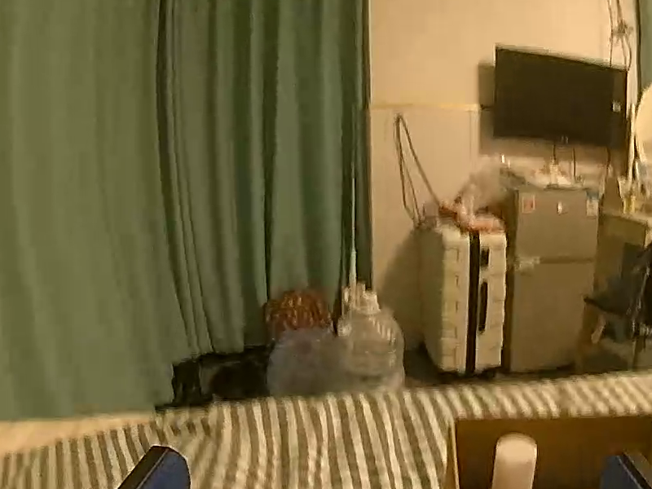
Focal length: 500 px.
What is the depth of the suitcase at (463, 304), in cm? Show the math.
Real span ~ 58.8 cm
Endpoints: (463, 231), (463, 374)
Apparent span = 374 - 231 = 143 px
Distance = focal length * real span / apparent span = 500 * 58.8 / 143 = 205.6 cm
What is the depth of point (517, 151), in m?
2.227
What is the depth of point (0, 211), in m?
0.771
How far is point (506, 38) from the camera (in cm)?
208.0
